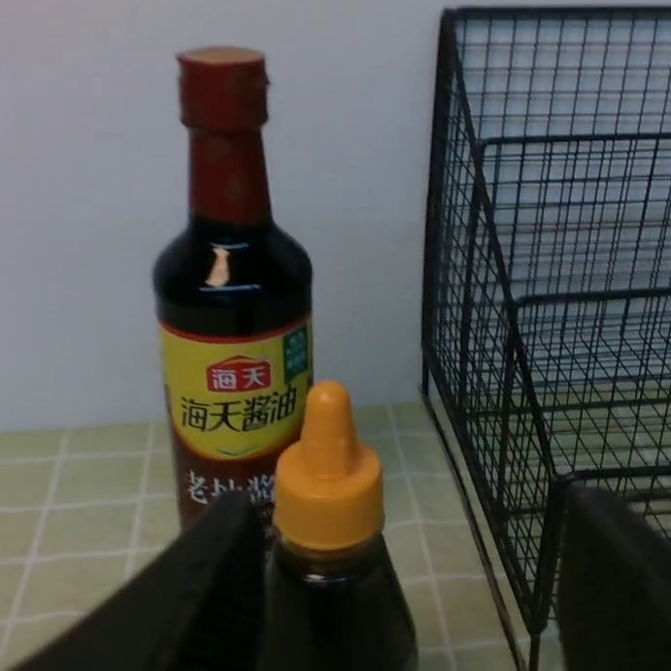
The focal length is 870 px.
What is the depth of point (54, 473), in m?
0.477
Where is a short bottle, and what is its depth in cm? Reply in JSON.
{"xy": [339, 628], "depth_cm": 25.0}
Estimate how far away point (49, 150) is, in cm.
44.7
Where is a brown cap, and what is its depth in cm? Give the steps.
Location: (222, 80)
Edge pixels: (180, 88), (266, 88)
Span in pixels = 266 - 180 = 86 px
Physical span ≈ 2.9 cm
Depth = focal length * physical span / span in pixels = 870 * 2.9 / 86 = 29.3 cm
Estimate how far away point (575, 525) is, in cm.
10.8
